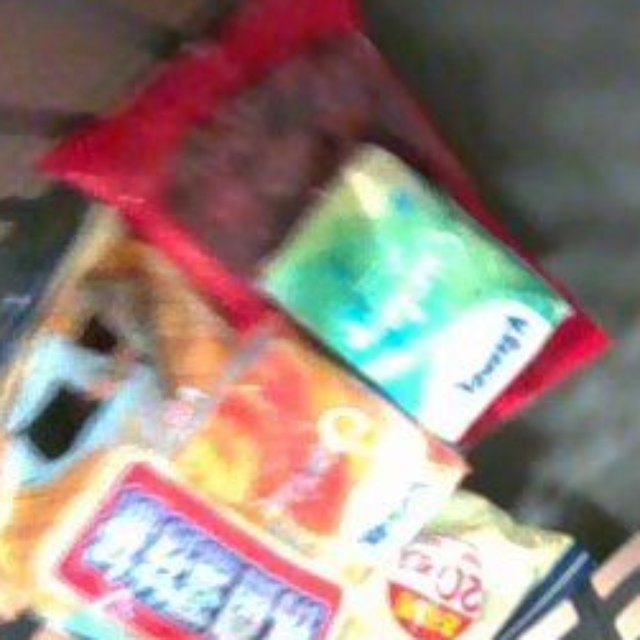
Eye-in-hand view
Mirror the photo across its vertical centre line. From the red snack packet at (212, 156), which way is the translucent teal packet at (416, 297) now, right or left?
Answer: Left.
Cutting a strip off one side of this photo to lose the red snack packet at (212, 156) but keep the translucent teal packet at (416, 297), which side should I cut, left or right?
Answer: Left.
